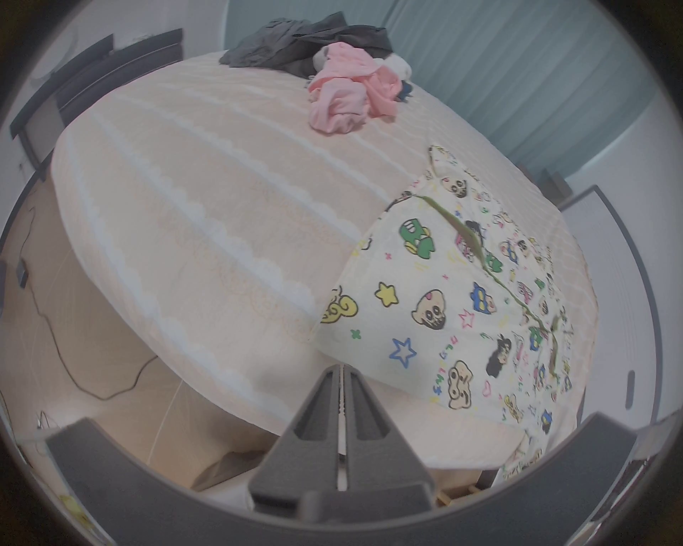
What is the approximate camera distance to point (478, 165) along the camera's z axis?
1.342 ft

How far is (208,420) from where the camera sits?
95 millimetres

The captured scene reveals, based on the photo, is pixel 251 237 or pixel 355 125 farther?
pixel 355 125

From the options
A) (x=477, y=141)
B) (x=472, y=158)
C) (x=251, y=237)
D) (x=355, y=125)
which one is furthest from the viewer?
(x=477, y=141)

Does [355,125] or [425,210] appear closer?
[425,210]

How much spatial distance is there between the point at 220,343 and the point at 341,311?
0.091m

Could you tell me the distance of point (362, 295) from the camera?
148 millimetres

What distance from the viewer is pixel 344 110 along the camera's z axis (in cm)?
20.1

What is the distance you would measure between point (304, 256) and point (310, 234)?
2.2 cm

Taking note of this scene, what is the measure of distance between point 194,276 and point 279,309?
0.070 meters

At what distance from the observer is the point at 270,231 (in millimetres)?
143

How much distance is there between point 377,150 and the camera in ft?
0.787

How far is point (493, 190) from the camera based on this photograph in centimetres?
37.0

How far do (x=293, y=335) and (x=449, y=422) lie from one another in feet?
0.580

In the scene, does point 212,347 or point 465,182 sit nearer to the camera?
point 212,347

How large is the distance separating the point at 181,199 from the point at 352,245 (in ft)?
0.532

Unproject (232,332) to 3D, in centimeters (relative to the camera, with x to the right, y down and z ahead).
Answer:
(-7.5, 4.1, 11.2)

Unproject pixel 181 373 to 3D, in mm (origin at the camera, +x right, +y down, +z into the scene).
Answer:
(-113, 71, 95)

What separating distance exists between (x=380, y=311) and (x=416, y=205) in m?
0.139

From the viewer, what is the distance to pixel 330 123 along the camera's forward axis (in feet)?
0.687

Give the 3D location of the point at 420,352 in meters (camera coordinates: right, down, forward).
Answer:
(0.070, 0.070, 0.146)

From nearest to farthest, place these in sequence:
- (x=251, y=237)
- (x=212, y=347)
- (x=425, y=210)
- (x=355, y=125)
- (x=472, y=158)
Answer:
(x=212, y=347)
(x=251, y=237)
(x=425, y=210)
(x=355, y=125)
(x=472, y=158)

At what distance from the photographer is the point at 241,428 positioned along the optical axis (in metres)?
0.101
